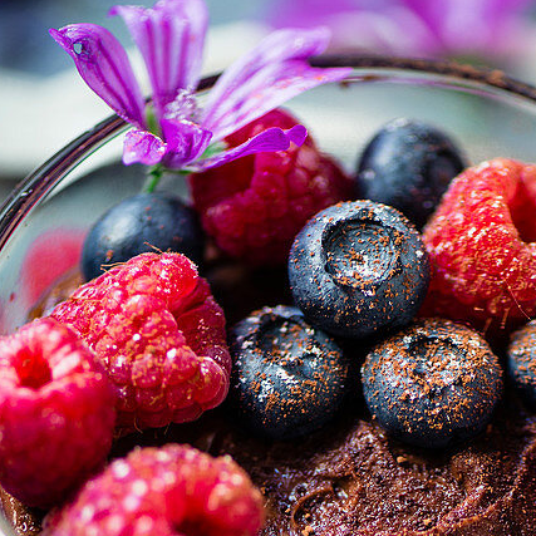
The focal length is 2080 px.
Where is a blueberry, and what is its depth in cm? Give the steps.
Pixel: (358, 270)
Endpoints: (289, 274), (428, 264)
Span in pixels = √((428 - 289)² + (274 - 264)²) = 139 px
True span ≈ 1.4 cm
Depth = focal length · true span / span in pixels = 2080 · 1.4 / 139 = 20.9 cm
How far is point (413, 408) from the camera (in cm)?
21.2
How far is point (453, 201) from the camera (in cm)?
22.3
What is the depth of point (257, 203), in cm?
22.4
